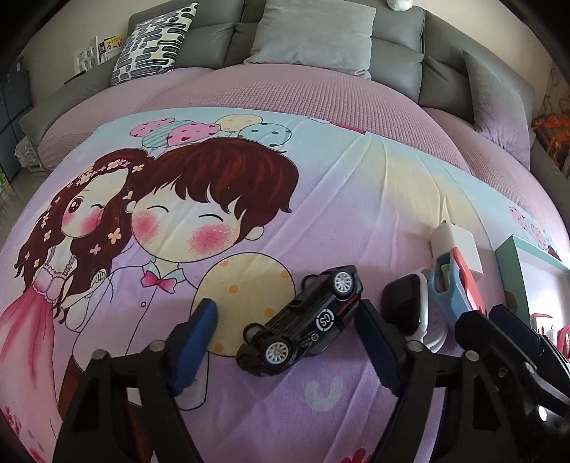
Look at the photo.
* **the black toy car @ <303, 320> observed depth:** 93 millimeters
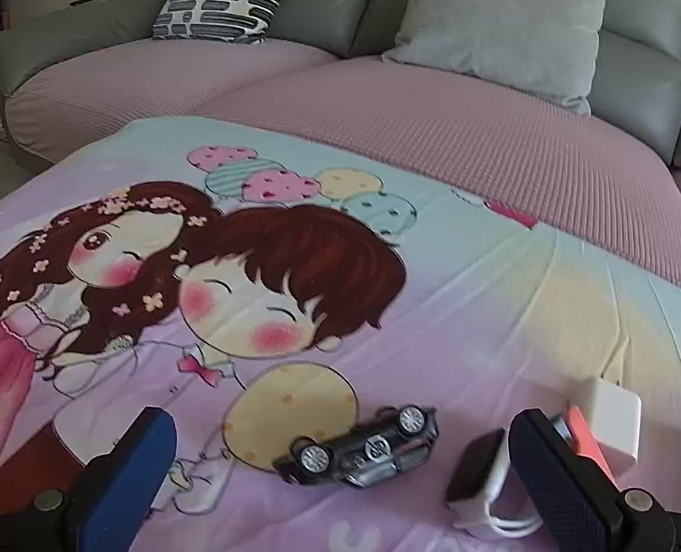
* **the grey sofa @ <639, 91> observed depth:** 648 millimeters
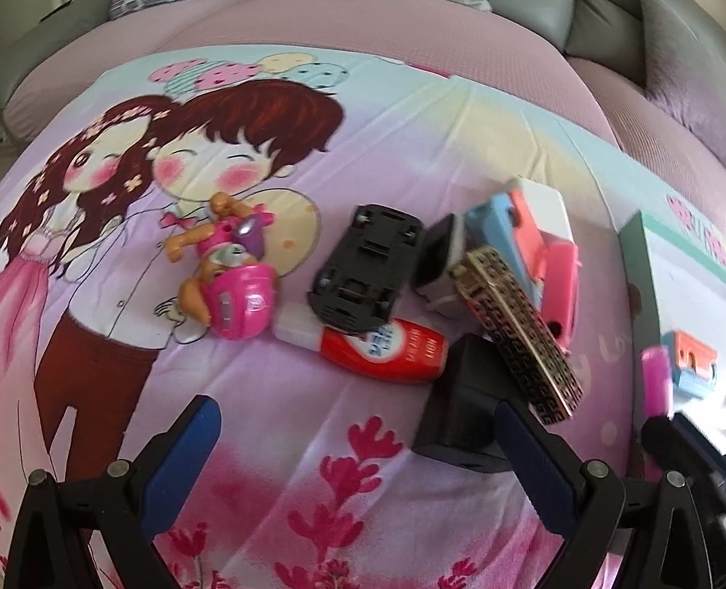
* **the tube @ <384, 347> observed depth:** 134 millimeters
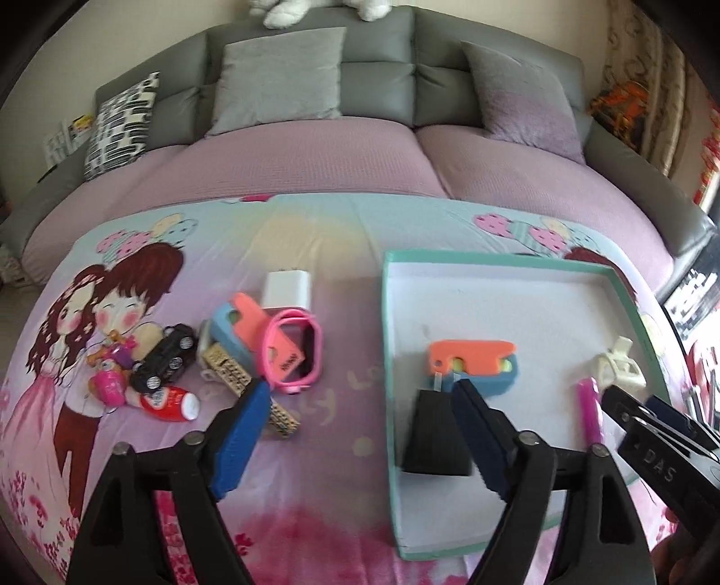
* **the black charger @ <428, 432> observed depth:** 143 millimeters
